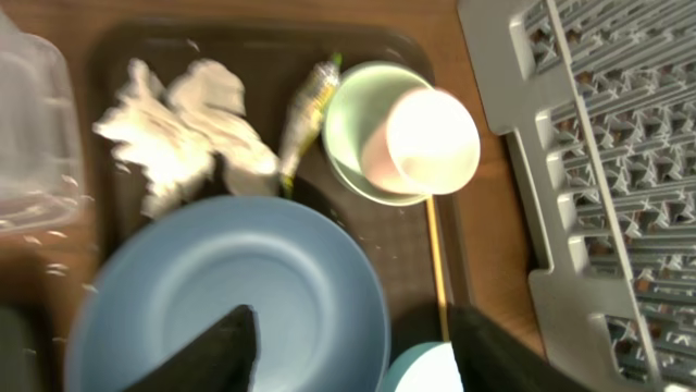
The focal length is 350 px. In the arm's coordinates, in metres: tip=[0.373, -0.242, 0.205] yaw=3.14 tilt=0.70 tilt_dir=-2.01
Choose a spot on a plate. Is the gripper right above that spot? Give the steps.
Plate: pixel (250, 250)
Spot straight below the gripper: (264, 278)
Error right in the image: about -0.012 m
Error up in the image: about 0.022 m
Image right, in the arm's axes = (cos(yaw), sin(yaw)) = (cos(3.14), sin(3.14)) = (-1.000, 0.002)
Image up, in the arm's axes = (-sin(yaw), cos(yaw)) = (-0.002, -1.000)
Move = error right * image right + error up * image up = -0.012 * (-1.000, 0.002) + 0.022 * (-0.002, -1.000) = (0.012, -0.022) m
Goal = tip + move = (0.373, -0.242) + (0.012, -0.022) = (0.385, -0.264) m
Length of the move = sqrt(0.012^2 + (-0.022)^2) = 0.025 m
Lined up (within 0.02 m)? 0.025 >= 0.02, so no
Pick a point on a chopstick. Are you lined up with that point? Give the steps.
Chopstick: pixel (433, 230)
Spot straight below the gripper: (264, 278)
Error right in the image: about 0.153 m
Error up in the image: about 0.043 m
Image right, in the arm's axes = (cos(yaw), sin(yaw)) = (cos(3.14), sin(3.14)) = (-1.000, 0.002)
Image up, in the arm's axes = (-sin(yaw), cos(yaw)) = (-0.002, -1.000)
Move = error right * image right + error up * image up = 0.153 * (-1.000, 0.002) + 0.043 * (-0.002, -1.000) = (-0.153, -0.043) m
Goal = tip + move = (0.373, -0.242) + (-0.153, -0.043) = (0.220, -0.285) m
Length of the move = sqrt((-0.153)^2 + (-0.043)^2) = 0.159 m
Lined up (within 0.02 m)? 0.159 >= 0.02, so no
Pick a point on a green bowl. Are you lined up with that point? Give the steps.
Green bowl: pixel (377, 81)
Spot straight below the gripper: (264, 278)
Error right in the image: about 0.085 m
Error up in the image: about 0.169 m
Image right, in the arm's axes = (cos(yaw), sin(yaw)) = (cos(3.14), sin(3.14)) = (-1.000, 0.002)
Image up, in the arm's axes = (-sin(yaw), cos(yaw)) = (-0.002, -1.000)
Move = error right * image right + error up * image up = 0.085 * (-1.000, 0.002) + 0.169 * (-0.002, -1.000) = (-0.085, -0.169) m
Goal = tip + move = (0.373, -0.242) + (-0.085, -0.169) = (0.288, -0.411) m
Length of the move = sqrt((-0.085)^2 + (-0.169)^2) = 0.189 m
Lined up (within 0.02 m)? 0.189 >= 0.02, so no
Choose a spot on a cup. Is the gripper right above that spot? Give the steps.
Cup: pixel (421, 151)
Spot straight below the gripper: (264, 278)
Error right in the image: about 0.112 m
Error up in the image: about 0.101 m
Image right, in the arm's axes = (cos(yaw), sin(yaw)) = (cos(3.14), sin(3.14)) = (-1.000, 0.002)
Image up, in the arm's axes = (-sin(yaw), cos(yaw)) = (-0.002, -1.000)
Move = error right * image right + error up * image up = 0.112 * (-1.000, 0.002) + 0.101 * (-0.002, -1.000) = (-0.112, -0.101) m
Goal = tip + move = (0.373, -0.242) + (-0.112, -0.101) = (0.261, -0.343) m
Length of the move = sqrt((-0.112)^2 + (-0.101)^2) = 0.151 m
Lined up (within 0.02 m)? 0.151 >= 0.02, so no
